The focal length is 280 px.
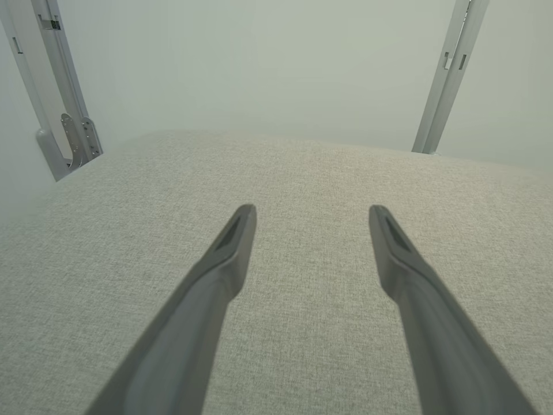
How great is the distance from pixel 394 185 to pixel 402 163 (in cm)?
8.7

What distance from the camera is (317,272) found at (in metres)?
0.236

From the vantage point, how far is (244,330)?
20.2cm

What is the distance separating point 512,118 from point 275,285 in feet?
2.722

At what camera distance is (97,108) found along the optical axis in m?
0.872

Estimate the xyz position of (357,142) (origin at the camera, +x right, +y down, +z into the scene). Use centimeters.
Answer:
(23.4, -18.9, 78.1)

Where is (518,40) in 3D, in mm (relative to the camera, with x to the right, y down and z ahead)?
(569, -395, 575)

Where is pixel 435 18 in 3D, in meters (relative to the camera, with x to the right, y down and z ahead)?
(0.363, -0.436, 0.585)

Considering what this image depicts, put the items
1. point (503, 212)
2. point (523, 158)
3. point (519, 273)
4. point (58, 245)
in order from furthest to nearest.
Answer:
point (523, 158) > point (503, 212) > point (58, 245) > point (519, 273)

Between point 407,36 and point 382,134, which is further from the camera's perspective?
point 382,134

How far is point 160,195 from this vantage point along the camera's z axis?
1.065 feet

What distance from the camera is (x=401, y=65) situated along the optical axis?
653 millimetres

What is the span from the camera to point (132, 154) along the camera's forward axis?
42.7 centimetres

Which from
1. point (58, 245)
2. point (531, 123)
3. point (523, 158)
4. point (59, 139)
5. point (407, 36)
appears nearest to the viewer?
point (58, 245)

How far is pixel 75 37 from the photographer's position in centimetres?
75.4

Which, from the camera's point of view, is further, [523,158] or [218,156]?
[523,158]

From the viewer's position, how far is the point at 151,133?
0.520 m

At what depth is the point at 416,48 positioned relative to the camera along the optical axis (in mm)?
626

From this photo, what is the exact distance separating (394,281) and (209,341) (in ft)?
0.174

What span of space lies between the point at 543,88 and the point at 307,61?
23.83 inches

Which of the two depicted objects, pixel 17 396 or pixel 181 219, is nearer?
pixel 17 396

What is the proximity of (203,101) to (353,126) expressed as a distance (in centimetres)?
42.6

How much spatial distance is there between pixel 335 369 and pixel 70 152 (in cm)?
104.2
